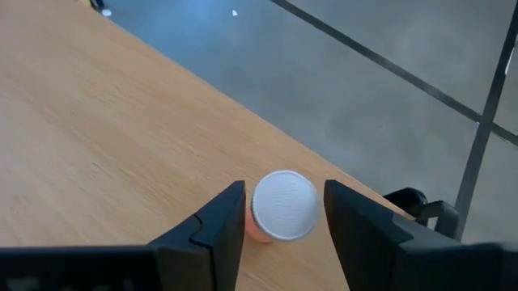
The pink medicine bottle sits 0.5 inches from the gripper's fingertips.
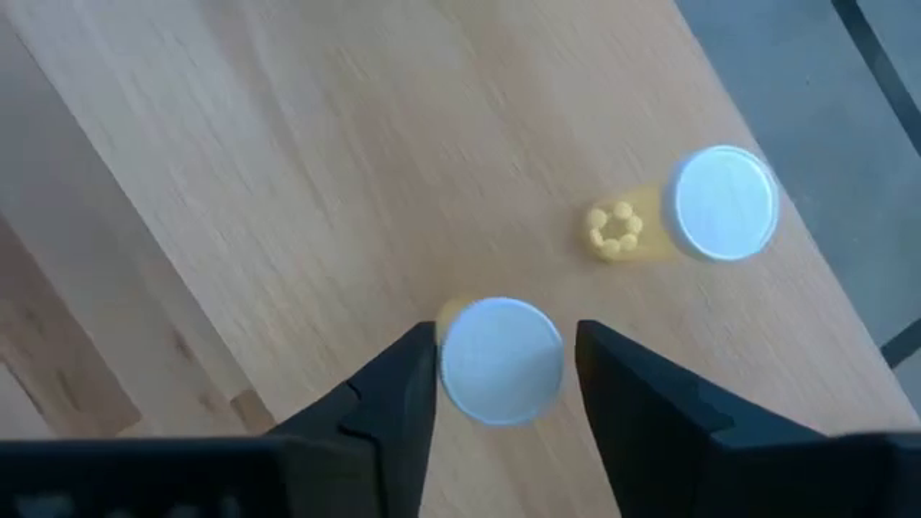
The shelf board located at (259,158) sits 4.0 inches from the gripper's fingertips.
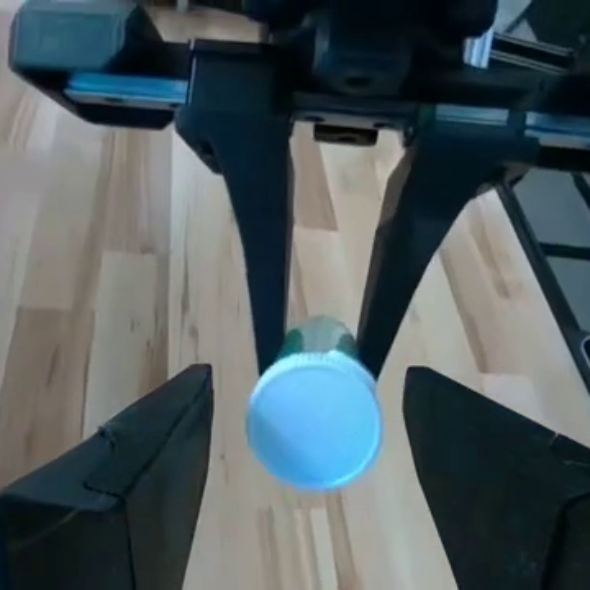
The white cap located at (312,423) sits 0.3 inches from the gripper's fingertips.
